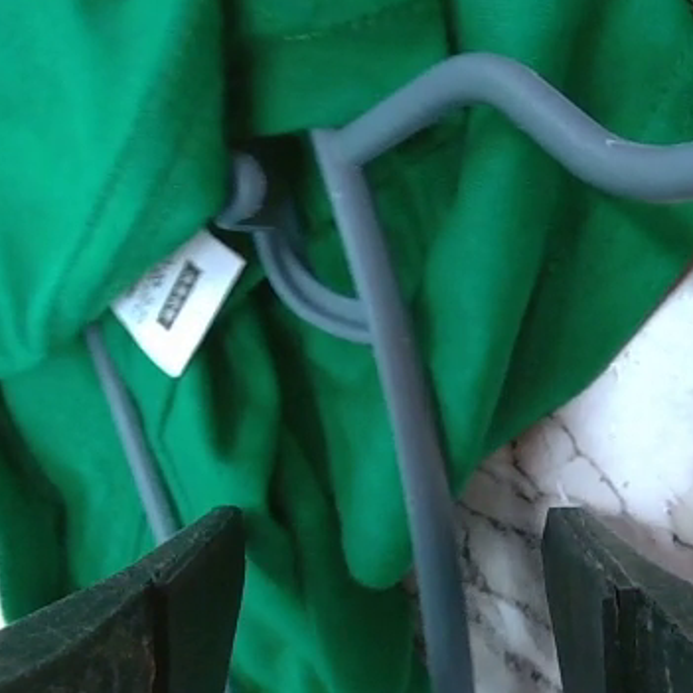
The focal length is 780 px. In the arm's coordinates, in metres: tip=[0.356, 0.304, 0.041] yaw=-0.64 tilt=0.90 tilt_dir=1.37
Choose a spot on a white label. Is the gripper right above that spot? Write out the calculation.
White label: at (170, 310)
Where the gripper would land: (394, 519)
Gap right in the image ≈ -0.040 m
Gap up in the image ≈ 0.040 m
Image right, in the arm's axes = (cos(yaw), sin(yaw)) = (cos(-0.64), sin(-0.64)) = (0.802, -0.597)
Image up, in the arm's axes = (-sin(yaw), cos(yaw)) = (0.597, 0.802)
Move = gap right * image right + gap up * image up = -0.040 * (0.802, -0.597) + 0.040 * (0.597, 0.802) = (-0.008, 0.056) m
Target = tip + move = (0.356, 0.304) + (-0.008, 0.056) = (0.348, 0.360) m
Distance to move = sqrt((-0.008)^2 + 0.056^2) = 0.057 m
Lined up (within 0.02 m)? 0.057 >= 0.02, so no
